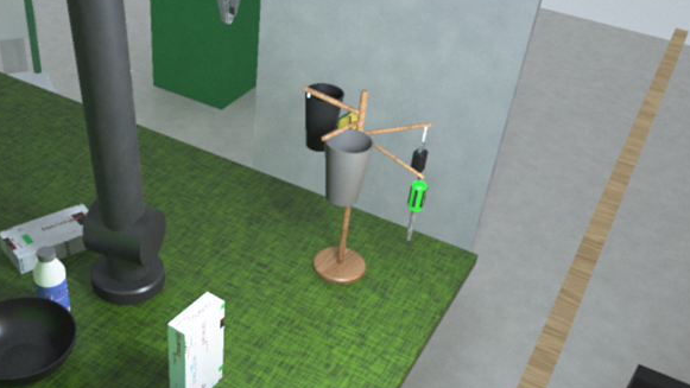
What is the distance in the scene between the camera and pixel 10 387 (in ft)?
3.847

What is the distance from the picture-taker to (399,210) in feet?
8.925

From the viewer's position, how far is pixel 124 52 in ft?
3.701

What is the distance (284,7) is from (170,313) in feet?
4.677

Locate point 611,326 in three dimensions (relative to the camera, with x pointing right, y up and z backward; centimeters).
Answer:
(90.7, -45.6, -268.5)

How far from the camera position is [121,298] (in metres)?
1.373

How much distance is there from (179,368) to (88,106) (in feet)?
1.404

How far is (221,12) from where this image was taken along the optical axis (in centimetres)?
160.3

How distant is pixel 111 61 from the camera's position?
3.658 ft

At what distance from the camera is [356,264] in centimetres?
154.6

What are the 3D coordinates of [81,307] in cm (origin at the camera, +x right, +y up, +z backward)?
(-48.2, -20.8, -137.0)

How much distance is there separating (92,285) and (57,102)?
0.742 m

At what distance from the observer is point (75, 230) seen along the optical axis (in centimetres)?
148.6
